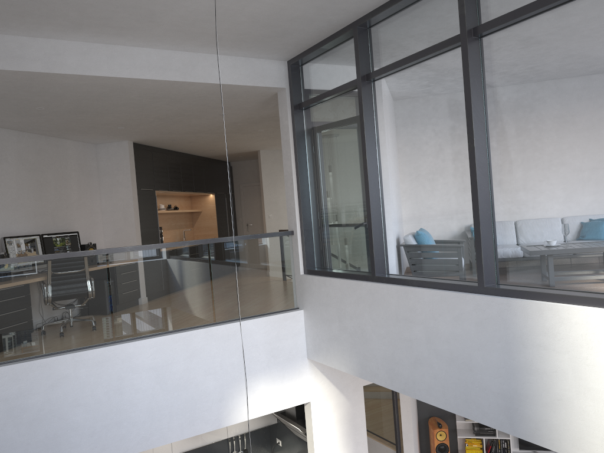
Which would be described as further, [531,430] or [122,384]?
[122,384]

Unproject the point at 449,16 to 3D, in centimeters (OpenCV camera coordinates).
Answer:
(112, -160, 400)

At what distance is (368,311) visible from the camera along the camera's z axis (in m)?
4.87

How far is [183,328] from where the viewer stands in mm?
5303

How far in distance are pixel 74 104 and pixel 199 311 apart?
272cm

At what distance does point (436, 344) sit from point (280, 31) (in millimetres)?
3132

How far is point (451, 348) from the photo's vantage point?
13.2 ft

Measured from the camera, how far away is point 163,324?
5.20 meters

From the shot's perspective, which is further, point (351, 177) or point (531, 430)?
point (351, 177)

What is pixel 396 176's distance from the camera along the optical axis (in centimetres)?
465

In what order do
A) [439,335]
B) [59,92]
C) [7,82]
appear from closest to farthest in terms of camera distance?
[439,335] < [7,82] < [59,92]

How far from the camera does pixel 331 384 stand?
6.09 metres

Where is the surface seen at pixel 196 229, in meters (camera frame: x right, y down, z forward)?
(-2.42, 0.07, 11.97)

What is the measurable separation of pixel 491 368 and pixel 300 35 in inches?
135

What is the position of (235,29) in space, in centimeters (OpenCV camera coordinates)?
(-60, -179, 475)

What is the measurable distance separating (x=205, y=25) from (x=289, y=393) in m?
3.88

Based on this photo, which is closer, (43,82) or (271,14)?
(271,14)

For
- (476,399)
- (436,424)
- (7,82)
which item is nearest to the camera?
(476,399)

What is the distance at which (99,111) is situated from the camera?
6.31 meters

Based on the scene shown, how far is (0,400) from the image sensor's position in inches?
173

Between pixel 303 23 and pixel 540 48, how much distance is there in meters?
2.16

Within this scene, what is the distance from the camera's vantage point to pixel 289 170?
5.93 metres

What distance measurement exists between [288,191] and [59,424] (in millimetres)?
3228
